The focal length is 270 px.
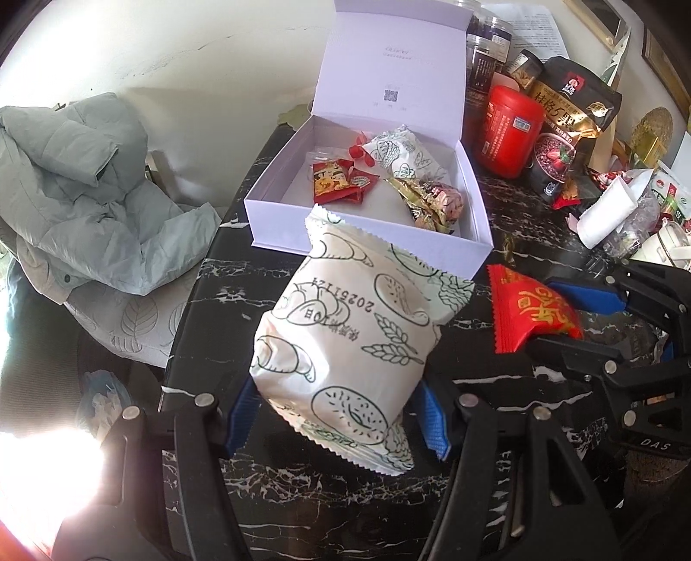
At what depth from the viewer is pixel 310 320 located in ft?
0.293

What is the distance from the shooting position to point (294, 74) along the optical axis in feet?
1.488

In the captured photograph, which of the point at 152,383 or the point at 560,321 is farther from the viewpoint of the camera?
the point at 152,383

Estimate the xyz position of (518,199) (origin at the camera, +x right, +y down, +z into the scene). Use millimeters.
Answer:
(296, -126, 347)

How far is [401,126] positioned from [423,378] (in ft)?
1.162

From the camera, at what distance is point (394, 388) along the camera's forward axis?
0.081 meters

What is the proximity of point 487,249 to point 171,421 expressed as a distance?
236 millimetres

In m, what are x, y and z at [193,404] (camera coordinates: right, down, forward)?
(-0.046, 0.041, 0.069)

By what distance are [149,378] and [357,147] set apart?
1.033 metres

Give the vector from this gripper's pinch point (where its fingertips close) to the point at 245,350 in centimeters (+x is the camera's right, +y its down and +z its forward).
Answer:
(-7.5, 2.5, 7.0)

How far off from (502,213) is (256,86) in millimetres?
568

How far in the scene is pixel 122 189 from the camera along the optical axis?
1.664 feet

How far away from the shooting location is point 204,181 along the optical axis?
704 millimetres

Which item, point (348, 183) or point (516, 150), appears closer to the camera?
point (348, 183)

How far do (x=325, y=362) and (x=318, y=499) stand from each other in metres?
0.139

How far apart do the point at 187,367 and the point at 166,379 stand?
2.4 cm

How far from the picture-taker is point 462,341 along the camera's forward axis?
0.211m

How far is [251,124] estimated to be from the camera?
1.828 ft

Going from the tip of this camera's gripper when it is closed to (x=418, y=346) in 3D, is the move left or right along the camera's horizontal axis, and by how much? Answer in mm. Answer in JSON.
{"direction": "right", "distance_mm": 29}

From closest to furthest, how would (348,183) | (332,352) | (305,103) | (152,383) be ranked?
(332,352)
(348,183)
(305,103)
(152,383)

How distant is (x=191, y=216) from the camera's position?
59.5 cm

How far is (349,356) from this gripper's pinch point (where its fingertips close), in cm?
4.8

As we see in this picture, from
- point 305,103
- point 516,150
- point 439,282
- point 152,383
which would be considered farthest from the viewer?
point 152,383

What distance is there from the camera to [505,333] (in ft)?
0.333

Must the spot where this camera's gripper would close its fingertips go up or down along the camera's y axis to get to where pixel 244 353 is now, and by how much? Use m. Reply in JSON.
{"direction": "down", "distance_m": 0.027}

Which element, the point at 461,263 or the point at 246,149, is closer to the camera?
the point at 461,263

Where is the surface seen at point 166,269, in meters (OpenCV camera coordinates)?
(-0.390, -0.015, 0.518)
